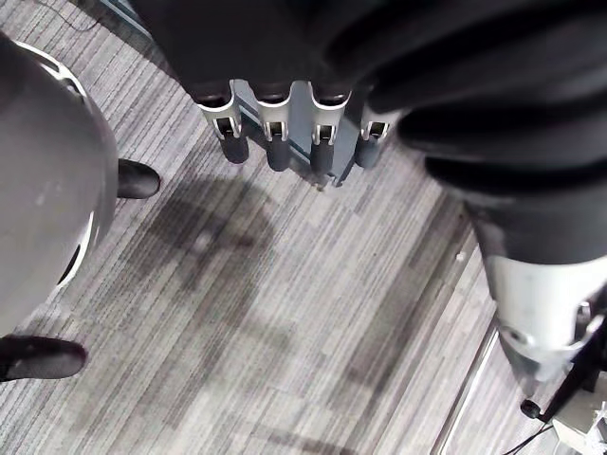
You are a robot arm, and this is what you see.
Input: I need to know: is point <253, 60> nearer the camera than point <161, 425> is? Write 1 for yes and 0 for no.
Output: 1
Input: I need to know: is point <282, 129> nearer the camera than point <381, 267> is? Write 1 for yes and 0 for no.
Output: 1
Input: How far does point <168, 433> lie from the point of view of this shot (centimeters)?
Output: about 59.2 cm
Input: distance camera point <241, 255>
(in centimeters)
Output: about 61.1 cm
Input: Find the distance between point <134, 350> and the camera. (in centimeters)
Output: about 55.6 cm
